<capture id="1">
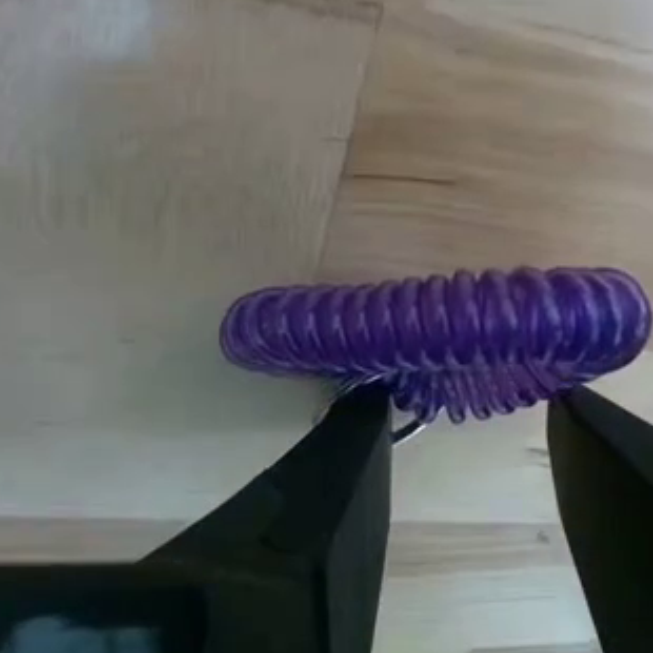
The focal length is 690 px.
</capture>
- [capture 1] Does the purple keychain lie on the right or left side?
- right
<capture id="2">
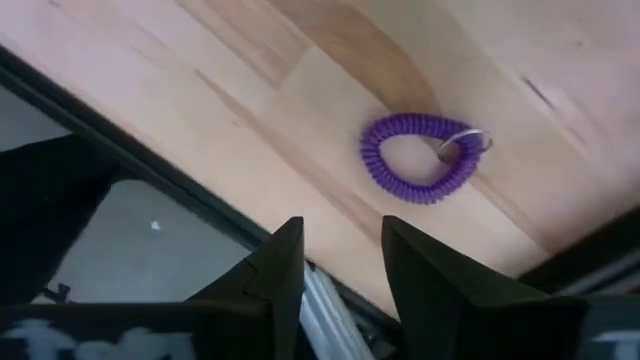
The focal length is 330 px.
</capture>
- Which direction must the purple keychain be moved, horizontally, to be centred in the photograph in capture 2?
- left
